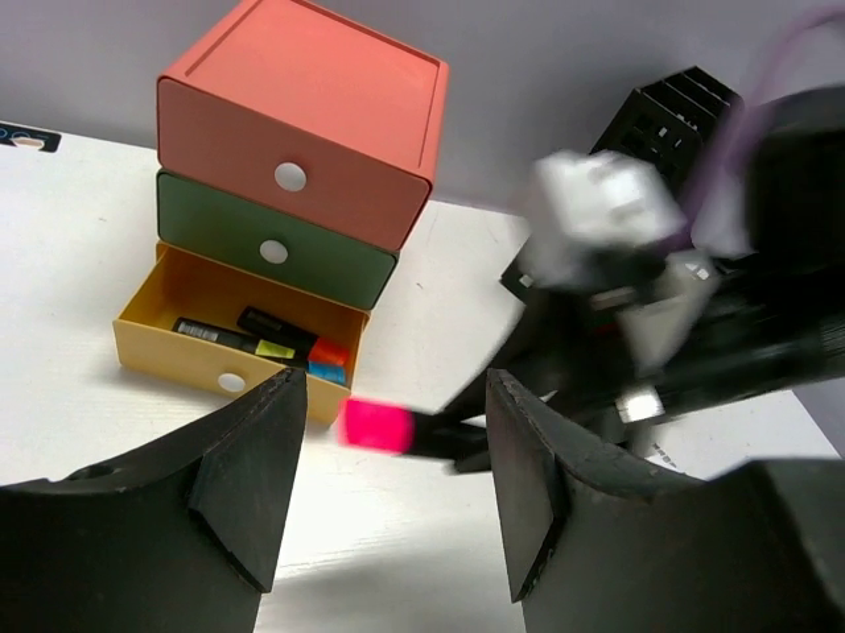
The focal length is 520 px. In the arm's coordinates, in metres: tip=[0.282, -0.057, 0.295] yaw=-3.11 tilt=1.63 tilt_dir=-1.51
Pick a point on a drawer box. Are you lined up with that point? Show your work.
Drawer box: at (306, 115)
Spot straight below the gripper: (246, 618)
Error right in the image ≈ -0.049 m (measured in the arm's xy plane; from this camera angle, the point appears right of the landing spot)
Error up in the image ≈ 0.252 m
Image right, in the arm's axes = (cos(yaw), sin(yaw)) = (cos(-3.11), sin(-3.11)) = (-1.000, -0.032)
Image up, in the arm's axes = (-sin(yaw), cos(yaw)) = (0.032, -1.000)
Move = error right * image right + error up * image up = -0.049 * (-1.000, -0.032) + 0.252 * (0.032, -1.000) = (0.057, -0.250) m
Target = tip + move = (0.282, -0.057) + (0.057, -0.250) = (0.339, -0.307) m
Length of the move = sqrt(0.057^2 + (-0.250)^2) = 0.256 m
Lined up (within 0.02 m)? 0.256 >= 0.02, so no
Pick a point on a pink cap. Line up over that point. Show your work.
Pink cap: at (371, 425)
Spot straight below the gripper: (246, 618)
Error right in the image ≈ 0.024 m
Error up in the image ≈ 0.048 m
Image right, in the arm's axes = (cos(yaw), sin(yaw)) = (cos(-3.11), sin(-3.11)) = (-1.000, -0.032)
Image up, in the arm's axes = (-sin(yaw), cos(yaw)) = (0.032, -1.000)
Move = error right * image right + error up * image up = 0.024 * (-1.000, -0.032) + 0.048 * (0.032, -1.000) = (-0.022, -0.049) m
Target = tip + move = (0.282, -0.057) + (-0.022, -0.049) = (0.260, -0.106) m
Length of the move = sqrt((-0.022)^2 + (-0.049)^2) = 0.054 m
Lined up before moving (within 0.02 m)? 0.054 >= 0.02, so no
